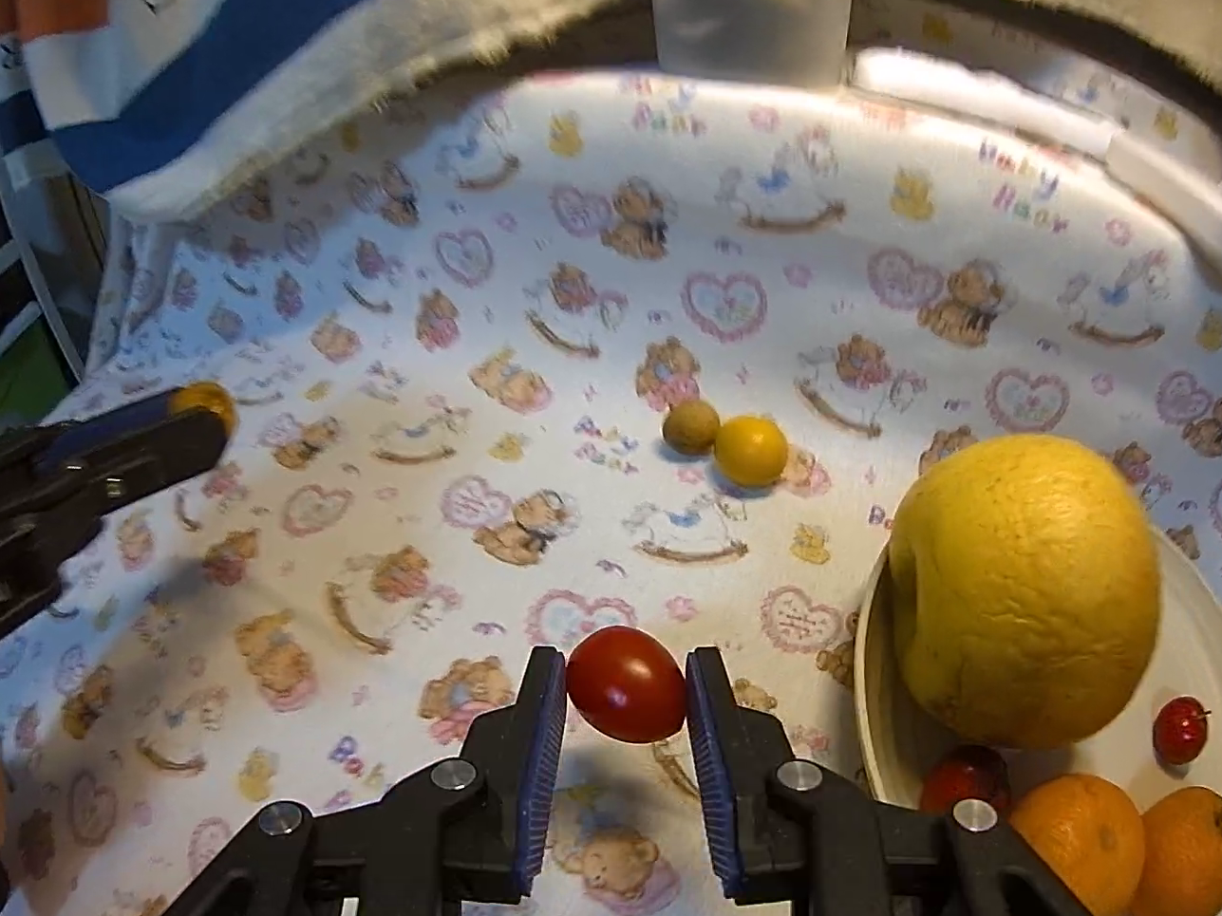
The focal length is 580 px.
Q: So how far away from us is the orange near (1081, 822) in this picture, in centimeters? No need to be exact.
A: I'd estimate 10cm.
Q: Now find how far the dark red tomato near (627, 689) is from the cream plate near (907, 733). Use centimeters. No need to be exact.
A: Roughly 10cm in a straight line.
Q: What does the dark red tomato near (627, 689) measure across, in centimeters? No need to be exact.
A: About 3cm.
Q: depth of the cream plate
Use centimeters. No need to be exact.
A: That's 15cm.
